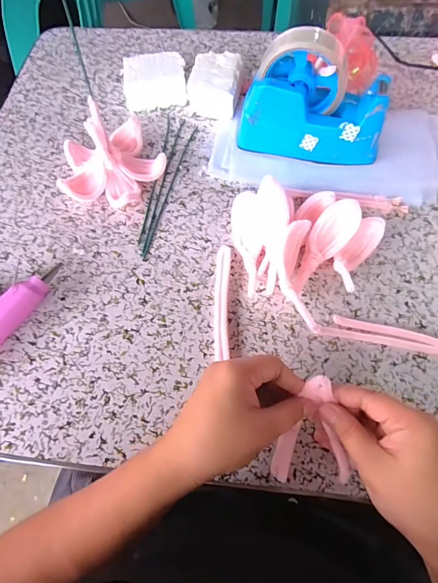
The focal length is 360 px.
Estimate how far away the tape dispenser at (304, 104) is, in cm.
39.2
